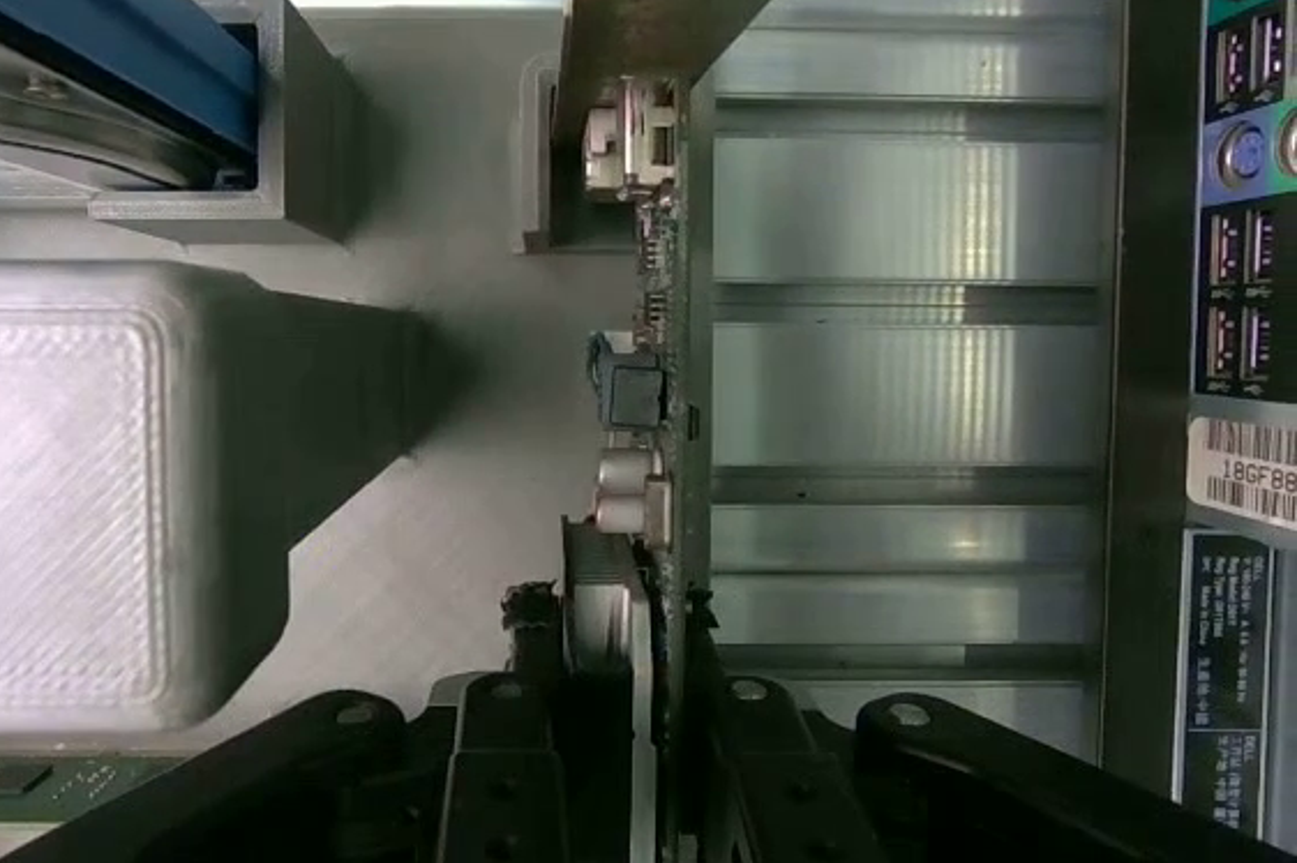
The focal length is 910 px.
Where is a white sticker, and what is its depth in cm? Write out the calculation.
Location: (1242, 464)
Edges: (1238, 513), (1249, 424)
Apparent size = sqrt((1249 - 1238)**2 + (513 - 424)**2) = 90 px
Physical size ~ 1.7 cm
Depth = focal length * physical size / apparent size = 910 * 1.7 / 90 = 17.2 cm
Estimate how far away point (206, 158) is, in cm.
14.6
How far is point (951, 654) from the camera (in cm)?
19.7
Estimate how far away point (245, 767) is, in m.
0.09
